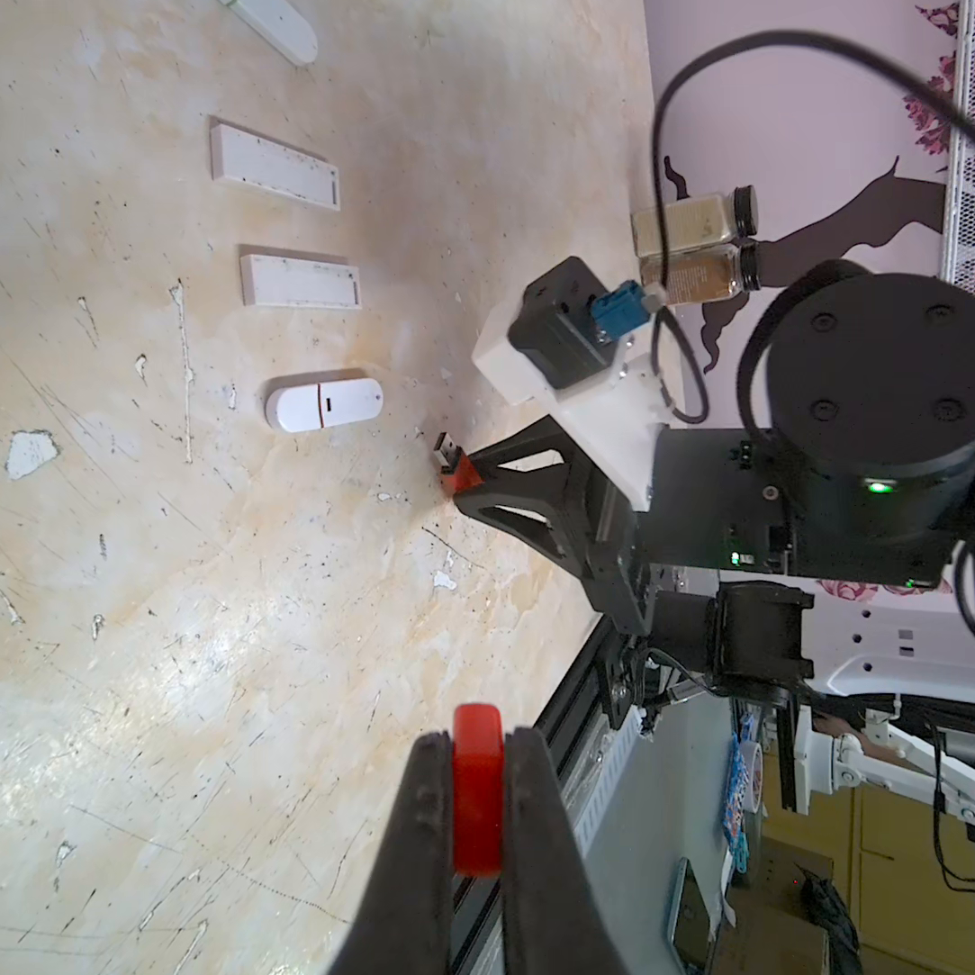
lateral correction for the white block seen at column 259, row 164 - left
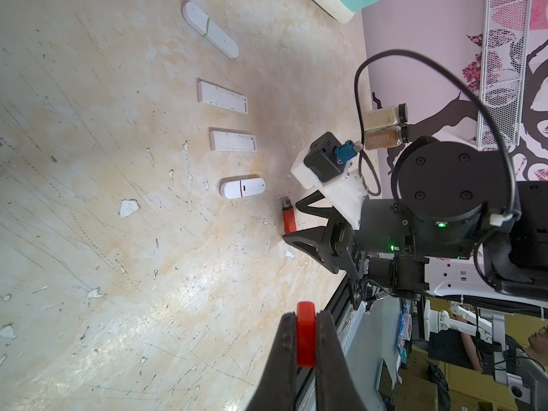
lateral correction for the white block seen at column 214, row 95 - left
